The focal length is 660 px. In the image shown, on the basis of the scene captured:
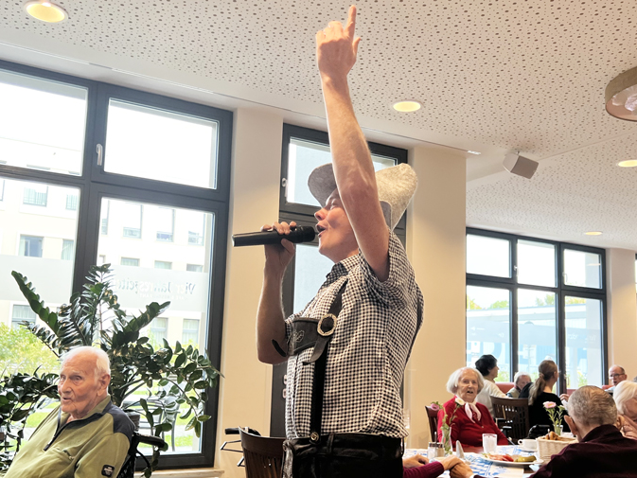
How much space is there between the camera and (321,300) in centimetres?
130

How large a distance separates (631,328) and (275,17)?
893 centimetres

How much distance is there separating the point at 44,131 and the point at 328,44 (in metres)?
3.70

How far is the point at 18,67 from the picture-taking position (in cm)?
435

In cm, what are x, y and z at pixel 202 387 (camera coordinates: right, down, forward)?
(-68, 87, 383)

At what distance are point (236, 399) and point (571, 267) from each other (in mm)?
7176

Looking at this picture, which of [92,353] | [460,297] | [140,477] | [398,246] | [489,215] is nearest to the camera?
[398,246]

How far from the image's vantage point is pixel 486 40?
3589 millimetres

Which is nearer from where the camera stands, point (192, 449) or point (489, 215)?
point (192, 449)

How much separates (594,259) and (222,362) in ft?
25.2

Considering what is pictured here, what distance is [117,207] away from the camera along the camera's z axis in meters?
4.62

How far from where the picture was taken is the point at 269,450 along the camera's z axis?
238 centimetres

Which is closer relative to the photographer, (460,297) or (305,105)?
(305,105)

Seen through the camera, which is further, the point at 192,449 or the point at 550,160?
the point at 550,160

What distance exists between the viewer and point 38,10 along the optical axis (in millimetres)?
3494

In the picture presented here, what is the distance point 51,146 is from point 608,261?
28.9 feet

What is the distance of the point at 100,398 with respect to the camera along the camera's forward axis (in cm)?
304

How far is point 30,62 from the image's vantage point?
4322 mm

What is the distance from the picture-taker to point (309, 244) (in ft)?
17.9

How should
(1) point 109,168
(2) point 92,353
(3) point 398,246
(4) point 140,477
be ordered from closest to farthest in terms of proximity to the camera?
(3) point 398,246, (2) point 92,353, (4) point 140,477, (1) point 109,168

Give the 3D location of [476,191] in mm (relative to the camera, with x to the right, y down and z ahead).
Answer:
(1743, -522, 7249)

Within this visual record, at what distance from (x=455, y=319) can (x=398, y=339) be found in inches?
184

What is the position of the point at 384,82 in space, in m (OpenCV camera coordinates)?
(0.43, -1.01, 4.25)
